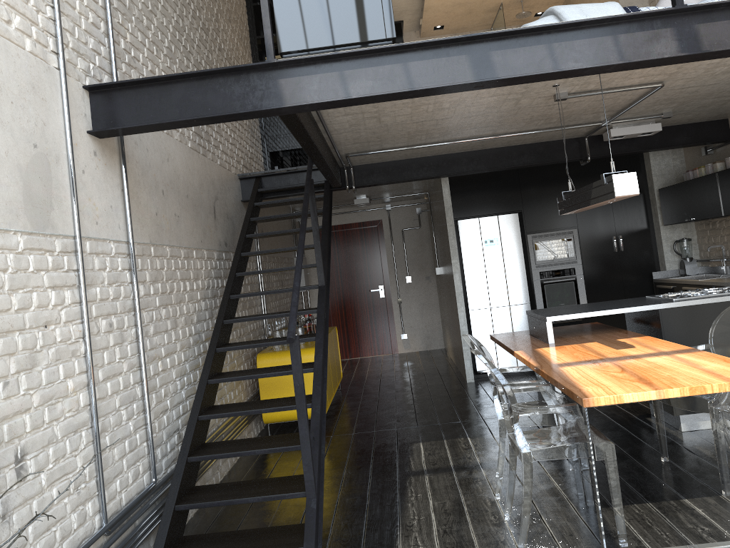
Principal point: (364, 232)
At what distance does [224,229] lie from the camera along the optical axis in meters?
5.59

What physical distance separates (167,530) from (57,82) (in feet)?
7.11

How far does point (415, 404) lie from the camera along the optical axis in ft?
21.0

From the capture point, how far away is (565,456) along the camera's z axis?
3046 millimetres

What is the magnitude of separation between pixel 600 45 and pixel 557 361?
1.82 metres

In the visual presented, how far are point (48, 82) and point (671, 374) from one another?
3226 millimetres

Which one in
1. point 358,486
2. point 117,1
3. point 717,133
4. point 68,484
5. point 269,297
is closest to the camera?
point 68,484

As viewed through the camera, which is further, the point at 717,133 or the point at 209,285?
the point at 717,133

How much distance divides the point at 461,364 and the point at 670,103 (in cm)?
384

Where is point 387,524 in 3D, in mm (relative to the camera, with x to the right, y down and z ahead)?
(124, 1616, 3497)

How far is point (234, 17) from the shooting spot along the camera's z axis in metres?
7.18

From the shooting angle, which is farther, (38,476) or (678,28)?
(678,28)

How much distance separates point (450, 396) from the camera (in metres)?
6.61

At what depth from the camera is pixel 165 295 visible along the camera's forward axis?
3975 millimetres

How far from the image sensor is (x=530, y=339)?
16.0 ft

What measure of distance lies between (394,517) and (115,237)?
219cm

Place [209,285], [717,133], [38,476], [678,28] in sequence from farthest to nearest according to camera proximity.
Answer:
[717,133] > [209,285] > [678,28] > [38,476]

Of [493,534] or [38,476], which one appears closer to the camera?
[38,476]

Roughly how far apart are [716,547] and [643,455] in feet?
4.41

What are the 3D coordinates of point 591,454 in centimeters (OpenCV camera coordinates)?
(102, 100, 284)

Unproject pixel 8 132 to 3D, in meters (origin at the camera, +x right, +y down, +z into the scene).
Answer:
(-1.40, -0.40, 2.48)

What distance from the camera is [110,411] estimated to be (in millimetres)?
3043

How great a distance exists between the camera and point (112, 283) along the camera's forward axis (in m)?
3.25
